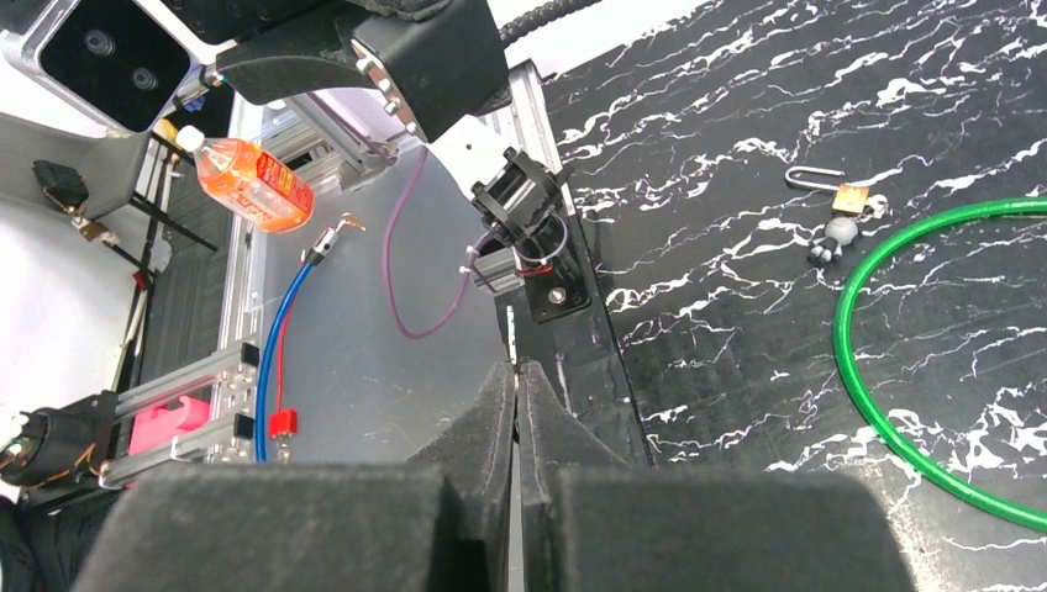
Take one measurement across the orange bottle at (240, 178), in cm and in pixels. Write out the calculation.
Real span: about 9.7 cm
Edge pixels: (223, 203), (262, 149)
Span in pixels = sqrt((262 - 223)^2 + (203 - 149)^2) = 67 px
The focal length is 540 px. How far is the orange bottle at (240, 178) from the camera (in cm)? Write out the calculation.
Depth = focal length * real span / span in pixels = 540 * 9.7 / 67 = 78.2 cm
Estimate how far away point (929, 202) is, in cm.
49.1
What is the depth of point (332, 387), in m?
0.69
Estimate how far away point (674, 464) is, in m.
0.49
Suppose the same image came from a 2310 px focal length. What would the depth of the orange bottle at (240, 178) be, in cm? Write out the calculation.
Depth = focal length * real span / span in pixels = 2310 * 9.7 / 67 = 334.4 cm
